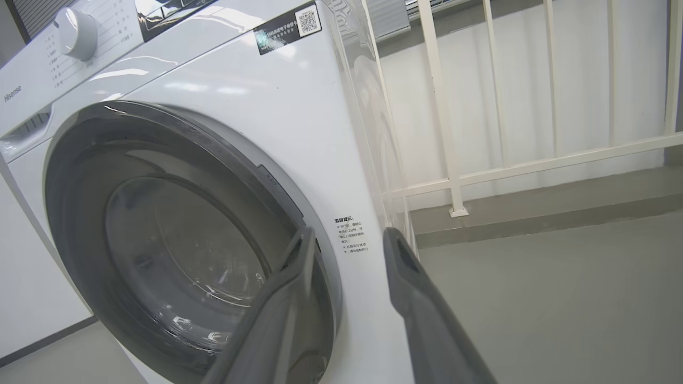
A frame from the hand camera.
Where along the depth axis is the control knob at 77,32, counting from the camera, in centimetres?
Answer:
I'd say 27.8 cm.
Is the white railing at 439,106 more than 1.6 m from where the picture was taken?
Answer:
No.
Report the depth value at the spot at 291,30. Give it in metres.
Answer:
Looks like 0.235 m.
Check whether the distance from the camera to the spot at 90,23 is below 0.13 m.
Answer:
No.
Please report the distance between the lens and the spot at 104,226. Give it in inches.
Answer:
About 15.1 in from the camera.
